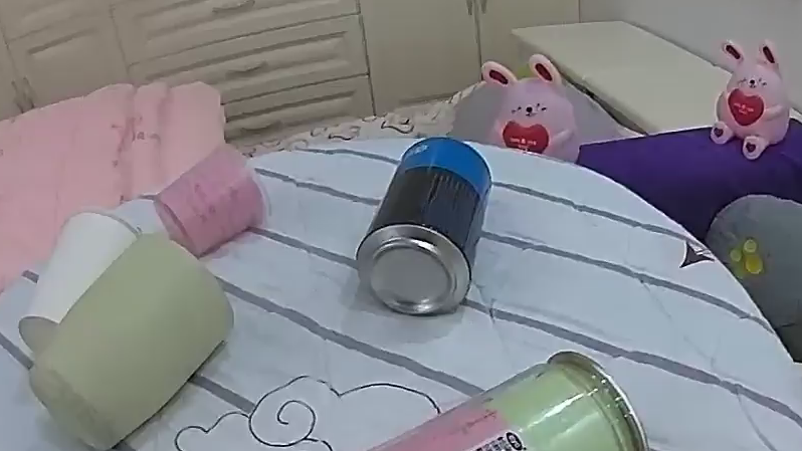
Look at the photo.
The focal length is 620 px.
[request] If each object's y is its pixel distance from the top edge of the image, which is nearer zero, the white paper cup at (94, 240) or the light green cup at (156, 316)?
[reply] The white paper cup.
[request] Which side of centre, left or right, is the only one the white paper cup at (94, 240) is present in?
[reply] Left.
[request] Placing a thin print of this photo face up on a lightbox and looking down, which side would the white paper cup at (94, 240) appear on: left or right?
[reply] Left.
